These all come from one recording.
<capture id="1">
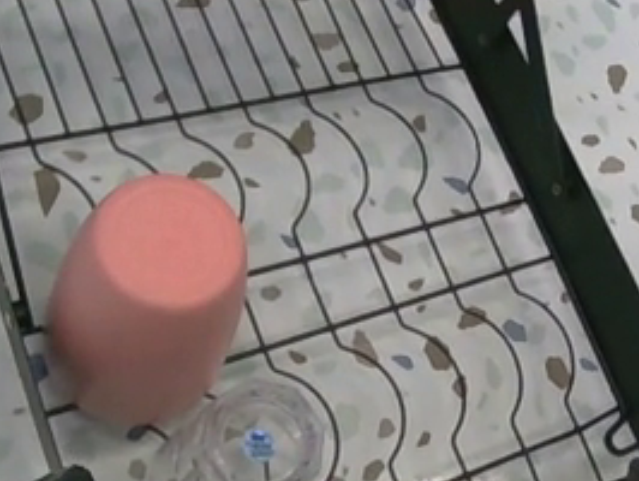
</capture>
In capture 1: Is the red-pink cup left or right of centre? left
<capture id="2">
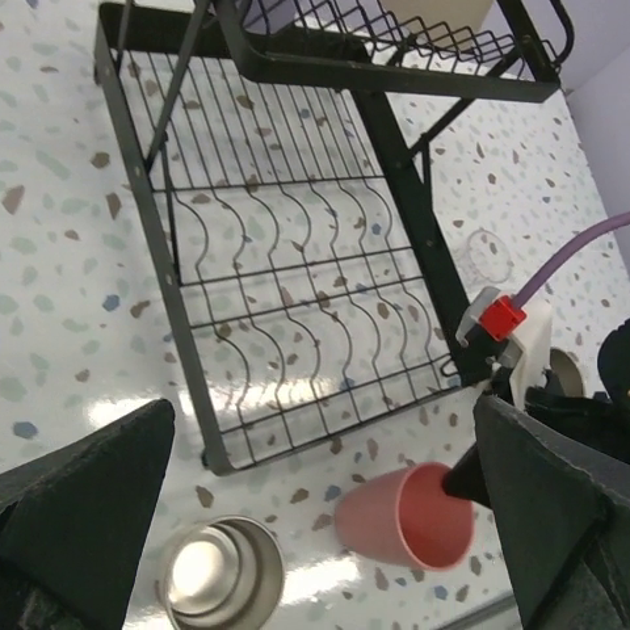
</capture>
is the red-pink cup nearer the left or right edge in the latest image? right
